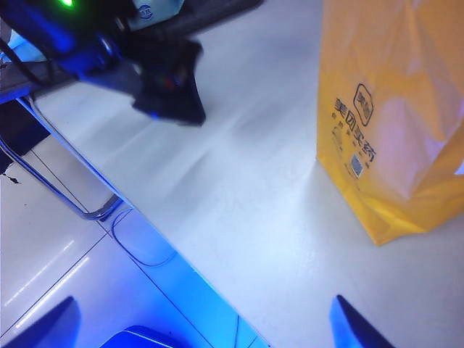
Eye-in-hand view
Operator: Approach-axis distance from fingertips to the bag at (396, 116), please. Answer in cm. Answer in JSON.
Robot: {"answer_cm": 8.5}
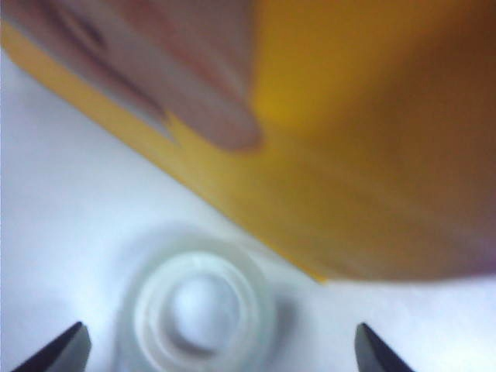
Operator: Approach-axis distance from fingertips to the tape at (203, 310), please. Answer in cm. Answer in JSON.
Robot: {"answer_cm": 2.1}
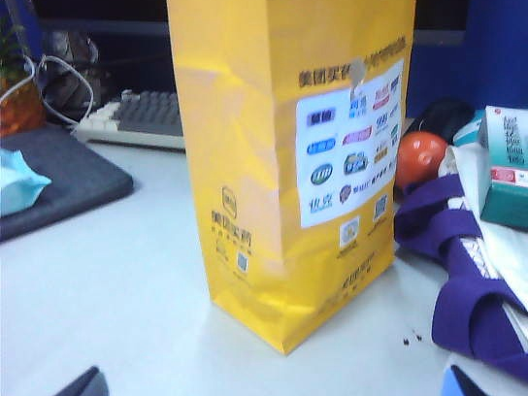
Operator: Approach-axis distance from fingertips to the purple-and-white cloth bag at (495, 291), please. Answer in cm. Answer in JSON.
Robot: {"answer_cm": 16.2}
